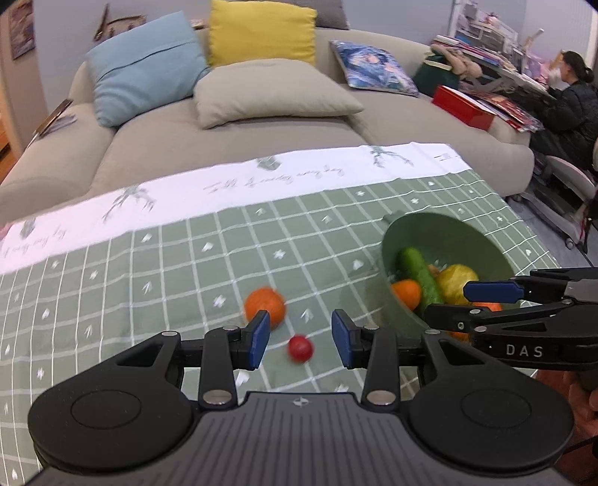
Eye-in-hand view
- the small red fruit seen at <300, 348>_width: 3.1 centimetres
- range the red box seen at <463, 106> to the beige sofa seen at <239, 149>: 91.9 centimetres
- farther target (the small red fruit seen at <300, 348>, the beige sofa seen at <239, 149>): The beige sofa
